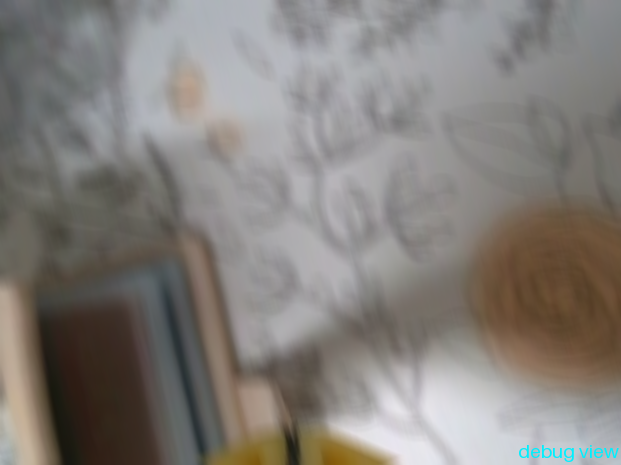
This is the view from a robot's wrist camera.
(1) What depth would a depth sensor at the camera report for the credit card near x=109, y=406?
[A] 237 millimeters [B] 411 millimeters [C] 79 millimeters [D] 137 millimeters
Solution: [D]
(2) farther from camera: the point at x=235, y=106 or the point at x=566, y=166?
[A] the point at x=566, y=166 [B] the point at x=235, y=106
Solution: [B]
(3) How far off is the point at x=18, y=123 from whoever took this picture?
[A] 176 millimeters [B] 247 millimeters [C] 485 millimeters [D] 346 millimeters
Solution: [A]
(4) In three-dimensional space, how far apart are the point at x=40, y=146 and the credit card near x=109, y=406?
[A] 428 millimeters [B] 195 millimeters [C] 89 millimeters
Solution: [C]
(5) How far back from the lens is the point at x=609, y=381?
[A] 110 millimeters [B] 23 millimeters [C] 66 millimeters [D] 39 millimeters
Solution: [A]
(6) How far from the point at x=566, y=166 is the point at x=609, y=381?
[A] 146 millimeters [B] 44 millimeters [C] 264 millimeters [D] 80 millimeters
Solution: [B]
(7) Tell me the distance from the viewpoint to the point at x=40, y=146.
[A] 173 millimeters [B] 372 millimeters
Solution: [A]
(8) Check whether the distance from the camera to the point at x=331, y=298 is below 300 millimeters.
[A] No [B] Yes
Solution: [B]
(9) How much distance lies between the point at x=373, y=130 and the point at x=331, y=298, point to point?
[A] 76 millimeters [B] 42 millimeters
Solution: [B]
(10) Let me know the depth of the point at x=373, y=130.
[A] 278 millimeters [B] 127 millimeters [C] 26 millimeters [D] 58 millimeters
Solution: [B]
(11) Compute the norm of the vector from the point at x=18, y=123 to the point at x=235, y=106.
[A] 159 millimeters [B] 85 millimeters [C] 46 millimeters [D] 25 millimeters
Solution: [B]
